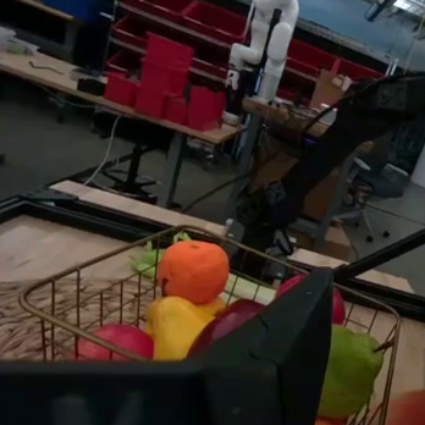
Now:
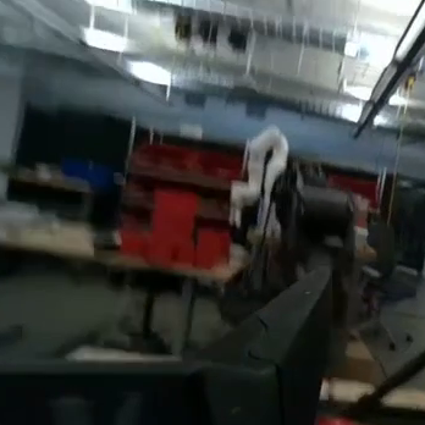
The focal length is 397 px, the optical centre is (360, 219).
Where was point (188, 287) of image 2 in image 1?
[176, 145]
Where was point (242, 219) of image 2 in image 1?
[239, 83]
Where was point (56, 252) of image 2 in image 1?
[36, 80]
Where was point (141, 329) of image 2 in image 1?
[125, 178]
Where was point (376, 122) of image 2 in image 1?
[398, 4]
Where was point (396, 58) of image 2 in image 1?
out of view
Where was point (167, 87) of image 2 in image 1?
out of view
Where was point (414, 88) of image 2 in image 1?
out of view
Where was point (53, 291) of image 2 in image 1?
[34, 125]
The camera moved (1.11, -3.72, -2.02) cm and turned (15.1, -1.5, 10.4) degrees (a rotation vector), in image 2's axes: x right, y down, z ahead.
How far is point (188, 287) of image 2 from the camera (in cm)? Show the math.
Match in image 1: (176, 145)
Lens distortion: small
Corrected for the turn = (176, 145) rotated by (-15.1, 1.5, -10.4) degrees = (188, 283)
Disparity in y = 283 - 287 = -4 px, too small to triangulate
Depth by eye ~ 243.9 cm
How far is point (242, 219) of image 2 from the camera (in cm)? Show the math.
Match in image 1: (239, 83)
Lens distortion: small
Corrected for the turn = (239, 83) rotated by (-15.1, 1.5, -10.4) degrees = (243, 214)
Disparity in y = 214 - 219 = -5 px, too small to triangulate
Depth by eye ~ 244.6 cm
